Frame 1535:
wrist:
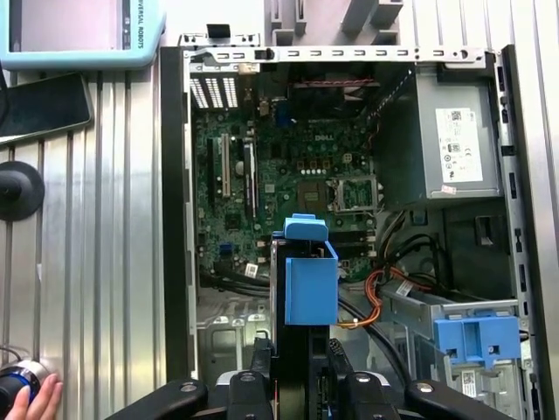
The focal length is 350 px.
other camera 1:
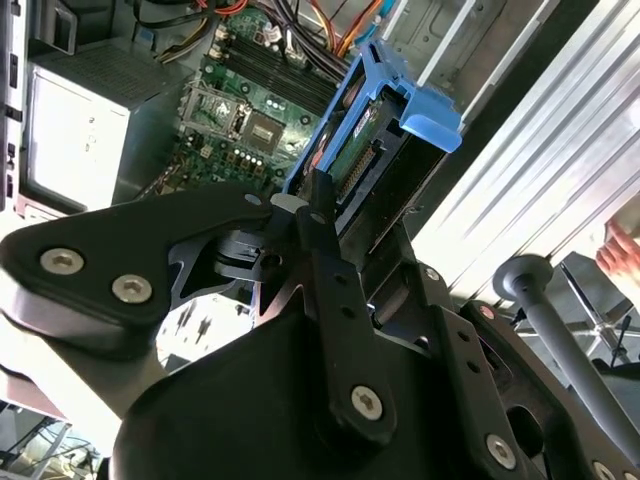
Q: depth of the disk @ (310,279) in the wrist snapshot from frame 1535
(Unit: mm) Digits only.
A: 132
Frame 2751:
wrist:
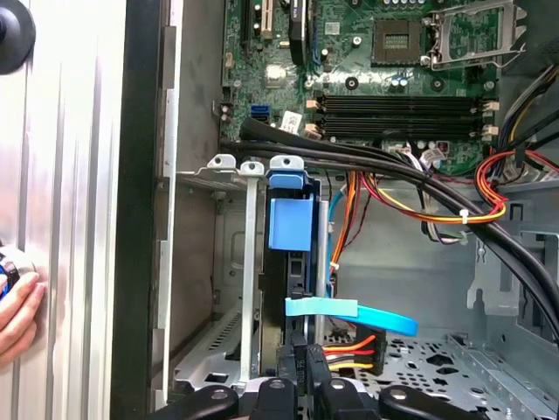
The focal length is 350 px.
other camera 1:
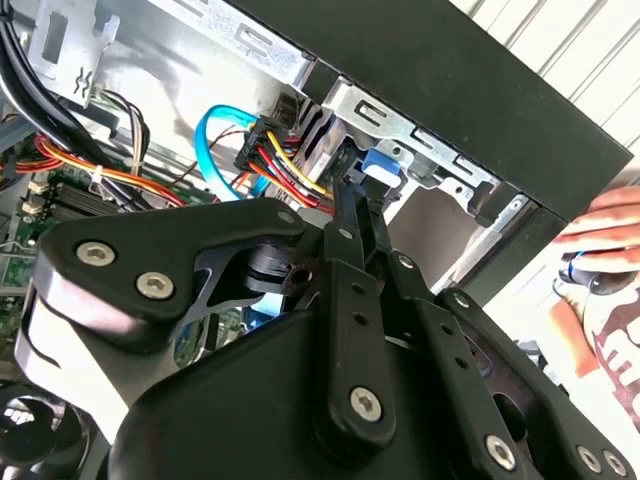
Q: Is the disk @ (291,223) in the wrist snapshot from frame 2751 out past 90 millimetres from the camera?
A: yes
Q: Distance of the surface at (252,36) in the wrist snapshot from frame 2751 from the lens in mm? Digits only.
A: 320
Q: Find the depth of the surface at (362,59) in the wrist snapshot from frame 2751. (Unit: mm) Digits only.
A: 311
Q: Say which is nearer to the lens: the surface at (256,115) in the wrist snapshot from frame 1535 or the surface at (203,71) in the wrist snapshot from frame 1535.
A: surface at (203,71) in the wrist snapshot from frame 1535
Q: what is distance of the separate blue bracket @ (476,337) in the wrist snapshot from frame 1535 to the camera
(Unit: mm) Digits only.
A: 329
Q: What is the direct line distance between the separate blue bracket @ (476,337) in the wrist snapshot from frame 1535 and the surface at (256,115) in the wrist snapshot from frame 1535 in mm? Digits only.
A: 372
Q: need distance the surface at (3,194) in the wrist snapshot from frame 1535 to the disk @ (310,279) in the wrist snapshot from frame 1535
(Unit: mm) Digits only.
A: 482
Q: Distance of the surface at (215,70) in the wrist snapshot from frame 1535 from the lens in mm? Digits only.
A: 375
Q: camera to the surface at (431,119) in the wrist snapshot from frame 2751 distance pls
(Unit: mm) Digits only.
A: 300
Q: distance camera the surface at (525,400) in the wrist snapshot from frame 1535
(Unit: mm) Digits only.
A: 329
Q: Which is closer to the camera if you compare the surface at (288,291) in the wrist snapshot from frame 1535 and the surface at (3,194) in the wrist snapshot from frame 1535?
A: surface at (288,291) in the wrist snapshot from frame 1535
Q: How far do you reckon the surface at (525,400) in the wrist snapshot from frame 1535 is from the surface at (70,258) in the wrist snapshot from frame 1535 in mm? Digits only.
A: 555
